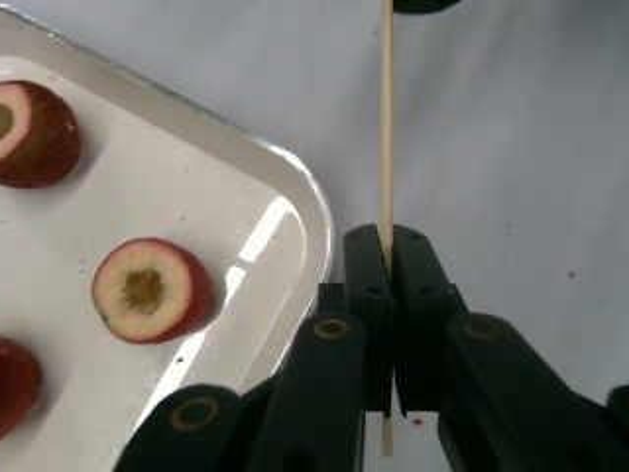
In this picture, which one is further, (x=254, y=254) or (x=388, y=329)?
(x=254, y=254)

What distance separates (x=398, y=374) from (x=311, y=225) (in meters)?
0.059

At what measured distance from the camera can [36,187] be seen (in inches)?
5.34

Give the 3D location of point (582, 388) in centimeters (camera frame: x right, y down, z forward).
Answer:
(8.3, 4.7, 12.6)

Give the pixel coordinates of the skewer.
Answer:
(388, 118)

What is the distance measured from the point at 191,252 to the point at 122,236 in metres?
0.022

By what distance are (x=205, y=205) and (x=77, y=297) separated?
0.048 meters

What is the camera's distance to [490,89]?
141 mm

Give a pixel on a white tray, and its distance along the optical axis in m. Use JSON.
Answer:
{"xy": [309, 209], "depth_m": 0.128}

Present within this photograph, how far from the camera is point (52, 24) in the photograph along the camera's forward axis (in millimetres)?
152

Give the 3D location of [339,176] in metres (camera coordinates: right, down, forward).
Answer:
(0.008, -0.020, 0.140)

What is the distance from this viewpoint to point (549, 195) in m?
0.135

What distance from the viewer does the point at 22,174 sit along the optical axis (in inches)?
4.95

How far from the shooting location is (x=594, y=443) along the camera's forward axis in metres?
0.045

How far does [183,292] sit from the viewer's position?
0.381ft

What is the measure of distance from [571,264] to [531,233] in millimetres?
16

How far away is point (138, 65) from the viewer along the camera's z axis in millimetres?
148

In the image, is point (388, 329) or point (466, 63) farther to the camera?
point (466, 63)
